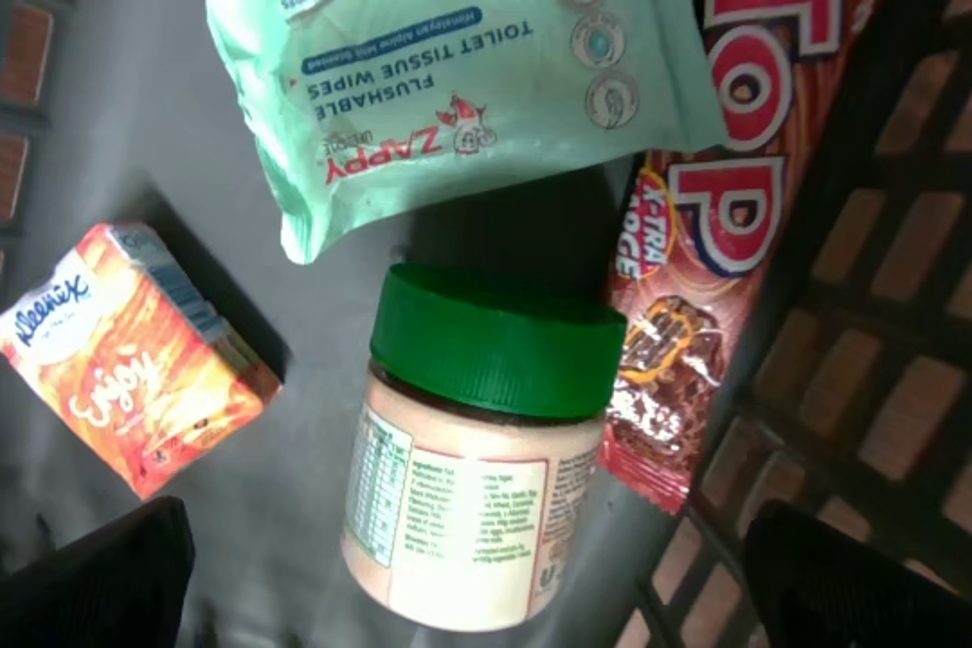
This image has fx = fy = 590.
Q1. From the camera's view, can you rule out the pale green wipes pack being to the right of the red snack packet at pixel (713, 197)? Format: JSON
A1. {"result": "yes"}

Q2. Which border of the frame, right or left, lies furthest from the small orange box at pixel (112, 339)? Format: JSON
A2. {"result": "right"}

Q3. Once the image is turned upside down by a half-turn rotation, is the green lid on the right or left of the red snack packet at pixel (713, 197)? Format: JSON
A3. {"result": "right"}

